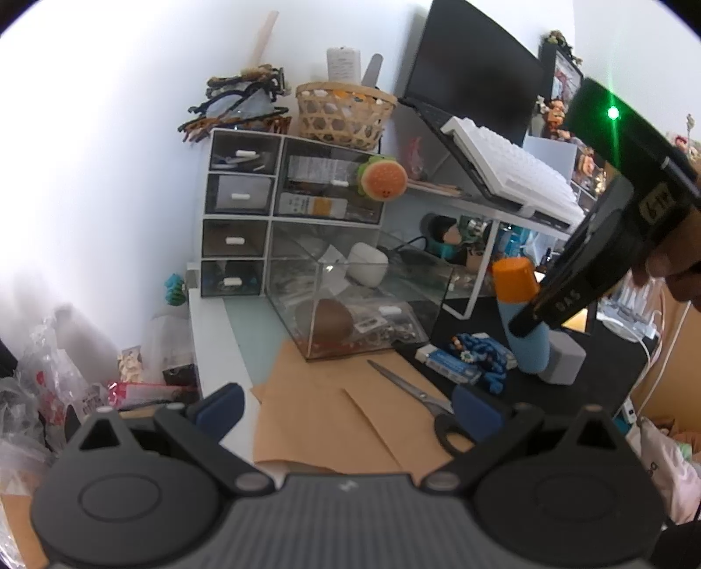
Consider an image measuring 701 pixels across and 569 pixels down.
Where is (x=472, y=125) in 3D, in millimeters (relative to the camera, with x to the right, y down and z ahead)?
(167, -246, 363)

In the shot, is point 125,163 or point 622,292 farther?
point 622,292

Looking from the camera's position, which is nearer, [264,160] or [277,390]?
[277,390]

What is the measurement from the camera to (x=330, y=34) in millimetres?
383

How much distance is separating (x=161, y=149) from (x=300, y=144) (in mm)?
222

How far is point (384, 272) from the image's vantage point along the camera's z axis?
26.4 cm

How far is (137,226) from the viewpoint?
1.300ft

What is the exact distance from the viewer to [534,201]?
373 mm

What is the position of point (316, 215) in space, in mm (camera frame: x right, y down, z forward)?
(-37, -109, 368)

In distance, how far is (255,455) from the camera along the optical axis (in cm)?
16.8

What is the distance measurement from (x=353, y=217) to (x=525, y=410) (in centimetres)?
34.4

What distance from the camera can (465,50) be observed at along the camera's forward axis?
41.4 centimetres

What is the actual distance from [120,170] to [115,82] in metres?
0.138

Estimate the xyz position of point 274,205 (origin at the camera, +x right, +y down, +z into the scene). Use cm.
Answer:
(-8.1, -11.4, 34.0)

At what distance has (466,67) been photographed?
436 millimetres

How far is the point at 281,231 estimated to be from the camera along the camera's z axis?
35.6 cm

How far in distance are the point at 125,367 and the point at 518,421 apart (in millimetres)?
531

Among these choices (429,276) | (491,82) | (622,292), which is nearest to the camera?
(429,276)

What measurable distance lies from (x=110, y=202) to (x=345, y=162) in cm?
34.3

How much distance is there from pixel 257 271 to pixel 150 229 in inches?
8.27

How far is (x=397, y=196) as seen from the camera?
0.373 meters

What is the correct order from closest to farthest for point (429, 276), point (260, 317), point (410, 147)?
point (429, 276)
point (260, 317)
point (410, 147)

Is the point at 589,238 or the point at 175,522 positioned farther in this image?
the point at 589,238
